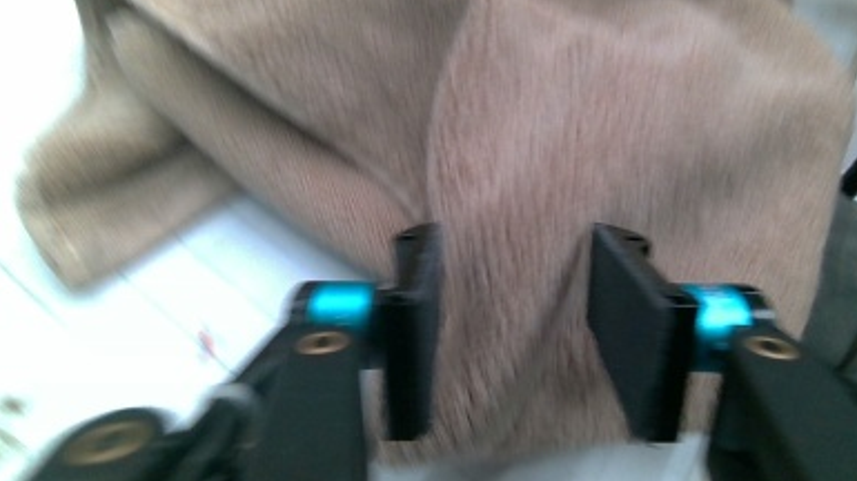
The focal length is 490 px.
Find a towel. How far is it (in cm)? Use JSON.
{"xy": [555, 119], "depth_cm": 12.2}
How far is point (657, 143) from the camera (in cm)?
12.8
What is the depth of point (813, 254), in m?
0.14
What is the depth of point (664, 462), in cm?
14.9
